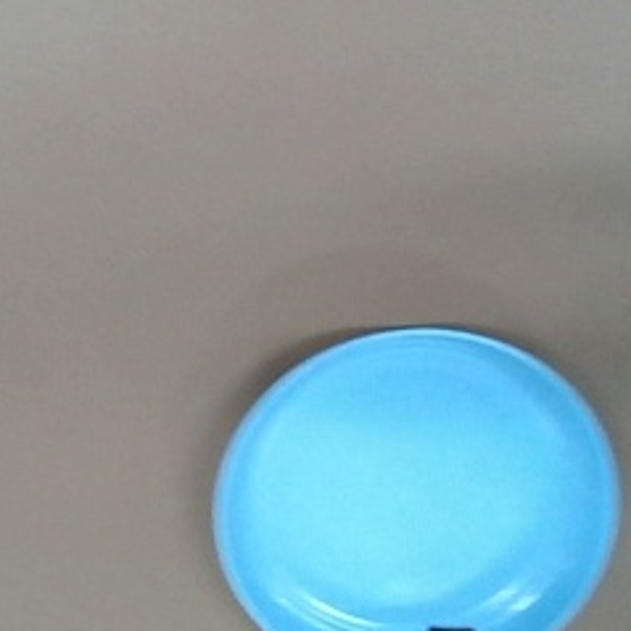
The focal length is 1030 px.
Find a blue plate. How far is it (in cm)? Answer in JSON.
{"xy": [421, 479], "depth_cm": 52.4}
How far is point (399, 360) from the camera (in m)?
0.51
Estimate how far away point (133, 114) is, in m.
0.49
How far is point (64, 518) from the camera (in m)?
0.55
